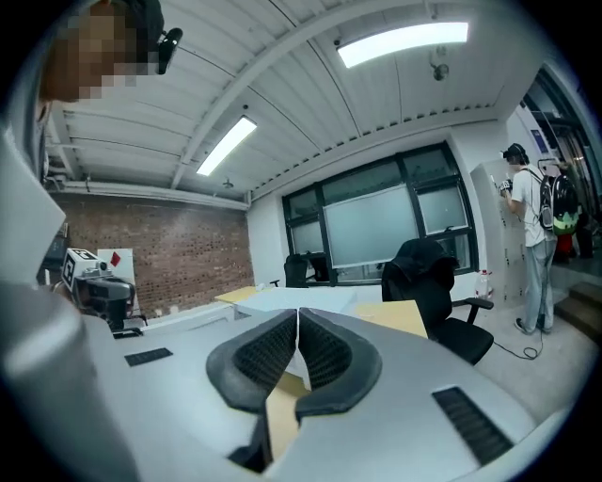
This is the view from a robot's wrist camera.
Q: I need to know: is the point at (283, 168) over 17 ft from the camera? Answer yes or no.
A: No.
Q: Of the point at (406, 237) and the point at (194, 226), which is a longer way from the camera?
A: The point at (194, 226).
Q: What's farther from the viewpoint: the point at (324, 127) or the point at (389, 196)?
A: The point at (389, 196).
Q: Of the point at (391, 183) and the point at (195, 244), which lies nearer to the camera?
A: The point at (391, 183).
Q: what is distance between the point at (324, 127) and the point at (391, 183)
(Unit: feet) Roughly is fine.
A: 5 ft.
